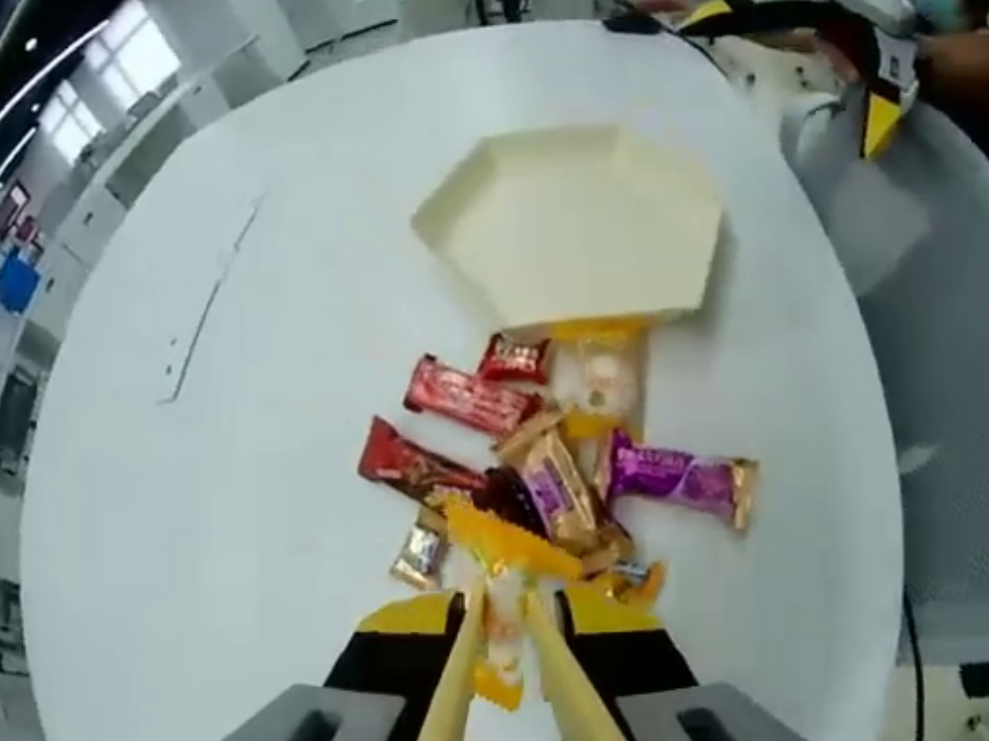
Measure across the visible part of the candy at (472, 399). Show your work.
Physical size ~ 2.6 cm
Endpoints: (464, 423), (480, 379)
Size in the image = sqrt((480 - 464)**2 + (423 - 379)**2) = 47 px
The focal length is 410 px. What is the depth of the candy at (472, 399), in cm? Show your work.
Depth = focal length * physical size / size in the image = 410 * 2.6 / 47 = 22.7 cm
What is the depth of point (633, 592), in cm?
18.5
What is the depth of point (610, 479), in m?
0.198
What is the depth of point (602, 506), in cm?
19.4
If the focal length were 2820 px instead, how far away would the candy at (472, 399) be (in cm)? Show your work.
Depth = focal length * physical size / size in the image = 2820 * 2.6 / 47 = 156.0 cm
